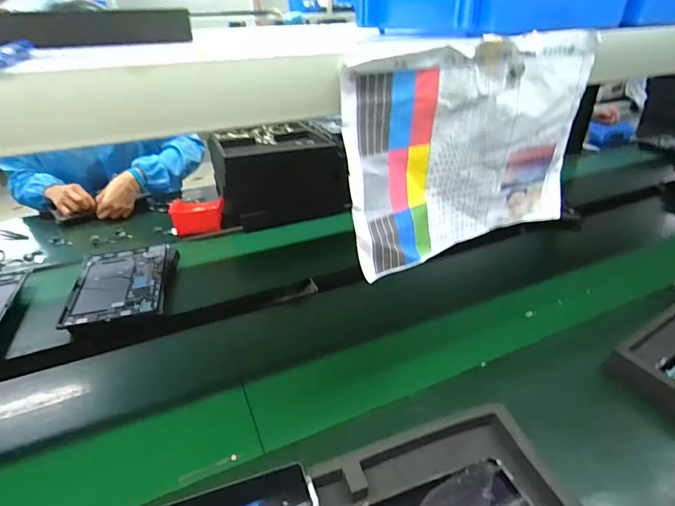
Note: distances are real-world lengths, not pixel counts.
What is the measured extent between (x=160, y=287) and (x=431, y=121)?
0.65 meters

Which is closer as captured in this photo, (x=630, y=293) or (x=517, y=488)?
(x=517, y=488)

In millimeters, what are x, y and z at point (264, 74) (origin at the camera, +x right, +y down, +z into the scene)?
(-56, -138, 312)

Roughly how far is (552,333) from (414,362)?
0.853ft

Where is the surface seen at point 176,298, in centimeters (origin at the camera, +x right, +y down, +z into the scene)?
(-34.0, 9.7, 85.5)

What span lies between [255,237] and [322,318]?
281 millimetres

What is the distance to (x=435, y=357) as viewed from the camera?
66.7cm

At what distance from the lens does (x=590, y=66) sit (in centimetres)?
42.0

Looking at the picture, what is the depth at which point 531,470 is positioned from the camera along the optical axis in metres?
0.46

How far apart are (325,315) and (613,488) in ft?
1.89

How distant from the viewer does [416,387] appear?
0.61m

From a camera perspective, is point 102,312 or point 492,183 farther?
point 102,312

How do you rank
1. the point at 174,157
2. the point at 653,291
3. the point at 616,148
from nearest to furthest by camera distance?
the point at 653,291 → the point at 174,157 → the point at 616,148

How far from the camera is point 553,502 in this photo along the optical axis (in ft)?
1.42

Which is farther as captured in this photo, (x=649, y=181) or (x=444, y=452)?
(x=649, y=181)

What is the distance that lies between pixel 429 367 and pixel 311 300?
1.052 feet

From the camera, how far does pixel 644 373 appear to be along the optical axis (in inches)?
22.77

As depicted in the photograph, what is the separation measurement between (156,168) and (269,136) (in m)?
0.35

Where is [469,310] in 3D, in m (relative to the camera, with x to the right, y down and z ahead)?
(0.249, 0.109, 0.764)

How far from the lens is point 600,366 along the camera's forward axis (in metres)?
0.62

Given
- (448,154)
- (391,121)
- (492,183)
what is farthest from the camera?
(492,183)

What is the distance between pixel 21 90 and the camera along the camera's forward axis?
0.25 metres

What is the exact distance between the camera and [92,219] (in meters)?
1.17
